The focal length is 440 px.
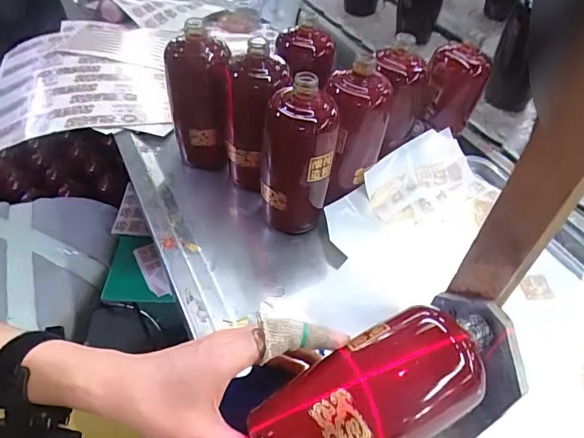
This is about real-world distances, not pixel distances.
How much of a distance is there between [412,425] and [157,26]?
87.9 cm

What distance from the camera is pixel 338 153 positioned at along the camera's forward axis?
52.6 centimetres

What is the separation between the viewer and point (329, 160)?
483mm

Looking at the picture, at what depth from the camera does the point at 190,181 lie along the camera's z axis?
24.55 inches

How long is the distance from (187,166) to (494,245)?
0.437 m

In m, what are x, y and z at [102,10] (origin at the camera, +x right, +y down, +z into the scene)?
(-0.416, -0.456, 0.969)

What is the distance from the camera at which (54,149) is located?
4.095 ft

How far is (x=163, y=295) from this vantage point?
787 mm

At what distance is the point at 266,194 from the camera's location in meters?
0.521

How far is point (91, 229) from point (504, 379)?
2.576ft

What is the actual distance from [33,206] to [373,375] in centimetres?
86.0

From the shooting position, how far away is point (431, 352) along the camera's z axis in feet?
0.989

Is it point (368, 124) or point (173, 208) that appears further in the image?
point (173, 208)

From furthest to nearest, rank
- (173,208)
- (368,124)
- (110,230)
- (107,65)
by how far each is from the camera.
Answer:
(110,230) > (107,65) > (173,208) > (368,124)

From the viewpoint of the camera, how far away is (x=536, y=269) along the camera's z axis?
1.725 ft

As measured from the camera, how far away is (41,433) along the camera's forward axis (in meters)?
0.326

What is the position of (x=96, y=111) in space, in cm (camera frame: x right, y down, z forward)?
(-30.1, -16.5, 67.9)

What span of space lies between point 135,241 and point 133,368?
584mm

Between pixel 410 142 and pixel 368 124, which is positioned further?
pixel 410 142

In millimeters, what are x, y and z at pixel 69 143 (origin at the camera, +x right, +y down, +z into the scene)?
(-619, -209, 1229)

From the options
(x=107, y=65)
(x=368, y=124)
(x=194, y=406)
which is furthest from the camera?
(x=107, y=65)

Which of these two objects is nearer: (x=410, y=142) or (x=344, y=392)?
(x=344, y=392)

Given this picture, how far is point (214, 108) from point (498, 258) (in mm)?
364
